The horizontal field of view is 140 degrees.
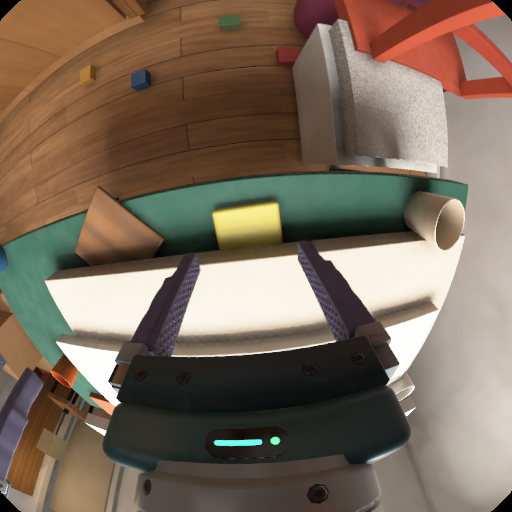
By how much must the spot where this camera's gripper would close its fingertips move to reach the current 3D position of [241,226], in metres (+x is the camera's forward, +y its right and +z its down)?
(0.066, -0.010, -0.033)

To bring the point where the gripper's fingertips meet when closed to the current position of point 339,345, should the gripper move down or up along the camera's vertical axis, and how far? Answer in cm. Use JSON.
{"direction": "down", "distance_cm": 2.8}

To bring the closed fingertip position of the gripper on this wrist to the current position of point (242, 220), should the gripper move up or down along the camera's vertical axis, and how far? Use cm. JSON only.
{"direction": "up", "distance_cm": 4.0}

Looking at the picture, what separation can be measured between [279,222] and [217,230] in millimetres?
71

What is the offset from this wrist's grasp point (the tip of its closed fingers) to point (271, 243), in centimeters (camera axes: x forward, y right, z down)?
(7.7, 2.5, -1.5)

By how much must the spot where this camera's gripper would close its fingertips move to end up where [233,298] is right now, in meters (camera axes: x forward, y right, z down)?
(0.071, -0.019, 0.049)

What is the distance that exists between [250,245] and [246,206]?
1.82 inches

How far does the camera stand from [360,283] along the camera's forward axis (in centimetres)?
24.1

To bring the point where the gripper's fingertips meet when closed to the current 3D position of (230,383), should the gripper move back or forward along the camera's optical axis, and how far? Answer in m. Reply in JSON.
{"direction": "back", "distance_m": 0.118}

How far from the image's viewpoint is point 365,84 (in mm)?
372

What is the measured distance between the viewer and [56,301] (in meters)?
0.236

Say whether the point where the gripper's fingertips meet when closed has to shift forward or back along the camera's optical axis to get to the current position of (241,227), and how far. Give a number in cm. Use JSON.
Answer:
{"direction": "forward", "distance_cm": 6.7}

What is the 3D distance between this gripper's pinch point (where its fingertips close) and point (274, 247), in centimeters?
7.8

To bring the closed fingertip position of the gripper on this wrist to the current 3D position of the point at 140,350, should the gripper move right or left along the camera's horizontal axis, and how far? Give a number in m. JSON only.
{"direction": "left", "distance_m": 0.040}

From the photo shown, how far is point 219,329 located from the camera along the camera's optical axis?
0.854ft

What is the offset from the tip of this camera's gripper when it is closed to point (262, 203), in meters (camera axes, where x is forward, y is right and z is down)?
(0.058, 0.014, -0.058)

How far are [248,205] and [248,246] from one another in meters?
0.048

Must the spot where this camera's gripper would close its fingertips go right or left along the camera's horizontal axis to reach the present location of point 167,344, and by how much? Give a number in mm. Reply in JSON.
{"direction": "left", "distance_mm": 36}

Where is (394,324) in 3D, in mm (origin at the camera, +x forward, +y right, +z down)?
(249, 203, 100)

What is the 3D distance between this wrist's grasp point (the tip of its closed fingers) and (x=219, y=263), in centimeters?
6.1
